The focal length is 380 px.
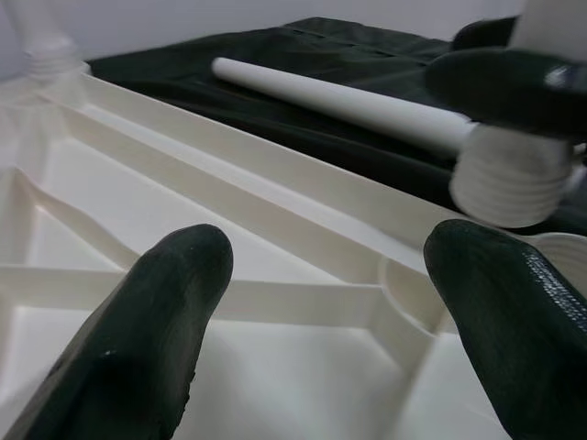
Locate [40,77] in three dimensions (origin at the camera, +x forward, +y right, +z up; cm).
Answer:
(34.9, -24.5, 13.7)

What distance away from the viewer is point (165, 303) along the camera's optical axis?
0.066 metres

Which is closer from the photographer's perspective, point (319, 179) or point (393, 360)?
point (393, 360)

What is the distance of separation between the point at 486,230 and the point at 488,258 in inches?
0.43

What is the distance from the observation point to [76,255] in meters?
0.210

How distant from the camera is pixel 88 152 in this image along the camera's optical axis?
1.043 ft

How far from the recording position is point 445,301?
93 mm

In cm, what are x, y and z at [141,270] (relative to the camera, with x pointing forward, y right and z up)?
(7.0, -3.0, -1.0)

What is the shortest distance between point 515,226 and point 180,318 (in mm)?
166

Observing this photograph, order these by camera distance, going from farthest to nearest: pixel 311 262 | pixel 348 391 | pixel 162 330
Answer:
pixel 311 262
pixel 348 391
pixel 162 330

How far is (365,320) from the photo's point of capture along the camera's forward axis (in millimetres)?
175

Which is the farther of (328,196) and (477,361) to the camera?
(328,196)

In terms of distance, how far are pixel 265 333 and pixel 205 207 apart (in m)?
0.108

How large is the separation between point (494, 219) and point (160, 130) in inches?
10.29

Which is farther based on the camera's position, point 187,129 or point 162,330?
point 187,129

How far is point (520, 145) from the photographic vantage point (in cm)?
15.4

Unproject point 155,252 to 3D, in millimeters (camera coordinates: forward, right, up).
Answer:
(76, -29, -7)

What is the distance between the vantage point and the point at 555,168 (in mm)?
154

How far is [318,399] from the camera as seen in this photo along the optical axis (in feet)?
0.508

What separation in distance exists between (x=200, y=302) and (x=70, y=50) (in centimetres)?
37.8

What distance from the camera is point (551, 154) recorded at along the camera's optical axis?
5.89 inches

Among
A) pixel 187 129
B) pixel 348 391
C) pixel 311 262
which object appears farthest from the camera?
pixel 187 129

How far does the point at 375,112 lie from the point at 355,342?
189 mm
